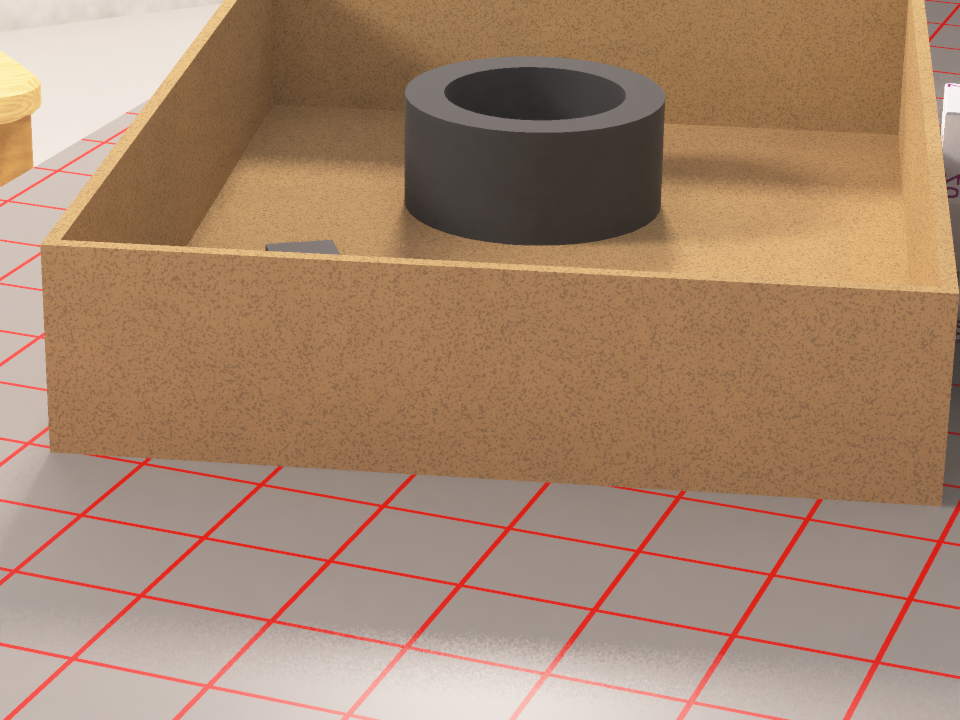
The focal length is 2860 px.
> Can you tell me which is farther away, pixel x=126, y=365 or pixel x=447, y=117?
pixel x=447, y=117
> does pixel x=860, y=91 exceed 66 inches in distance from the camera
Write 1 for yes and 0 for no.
0
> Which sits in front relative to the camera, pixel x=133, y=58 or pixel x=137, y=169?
pixel x=137, y=169
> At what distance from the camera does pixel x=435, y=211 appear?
46.2 inches
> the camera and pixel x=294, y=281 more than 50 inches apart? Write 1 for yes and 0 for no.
0
